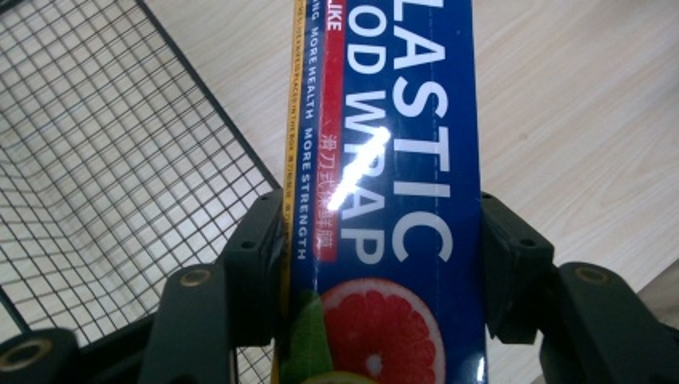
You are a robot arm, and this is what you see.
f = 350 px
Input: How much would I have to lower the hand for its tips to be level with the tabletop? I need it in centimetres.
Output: approx. 15.2cm
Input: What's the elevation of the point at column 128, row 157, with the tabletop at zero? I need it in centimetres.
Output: approx. 0.0cm
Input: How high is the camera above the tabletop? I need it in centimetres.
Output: approx. 26.5cm
